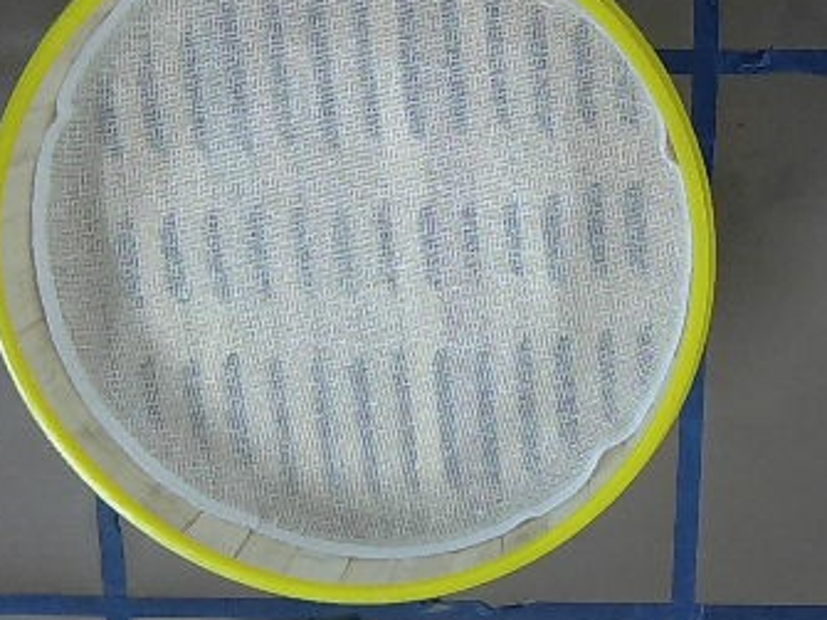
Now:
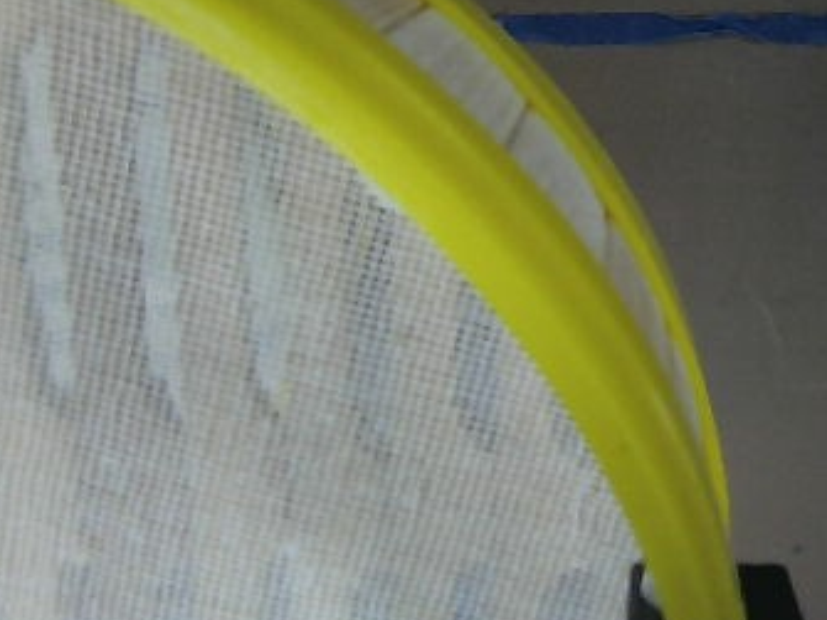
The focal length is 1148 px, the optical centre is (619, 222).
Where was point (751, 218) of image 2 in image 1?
out of view
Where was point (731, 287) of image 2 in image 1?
out of view
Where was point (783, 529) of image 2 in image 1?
out of view
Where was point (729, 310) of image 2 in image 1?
out of view
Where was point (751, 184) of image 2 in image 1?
out of view
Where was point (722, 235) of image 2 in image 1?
out of view
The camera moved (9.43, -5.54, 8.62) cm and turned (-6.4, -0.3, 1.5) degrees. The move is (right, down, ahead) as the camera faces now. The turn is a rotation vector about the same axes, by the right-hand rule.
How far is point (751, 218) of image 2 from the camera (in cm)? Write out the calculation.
In image 1: out of view, so can't triangulate
Depth by eye: about 37.3 cm
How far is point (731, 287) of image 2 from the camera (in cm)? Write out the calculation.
In image 1: out of view, so can't triangulate
Depth by eye: about 38.1 cm
